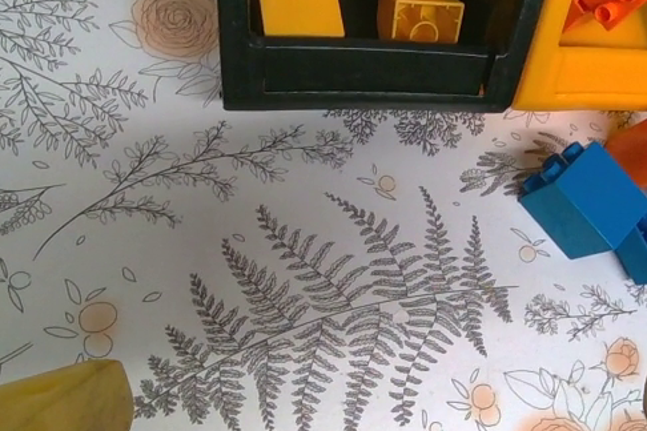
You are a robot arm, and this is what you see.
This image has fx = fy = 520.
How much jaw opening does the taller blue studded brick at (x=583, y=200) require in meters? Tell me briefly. Maybe 0.05 m.
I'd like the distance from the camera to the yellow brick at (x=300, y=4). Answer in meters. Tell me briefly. 0.21 m or so.
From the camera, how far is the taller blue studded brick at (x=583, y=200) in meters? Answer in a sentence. That's 0.22 m.
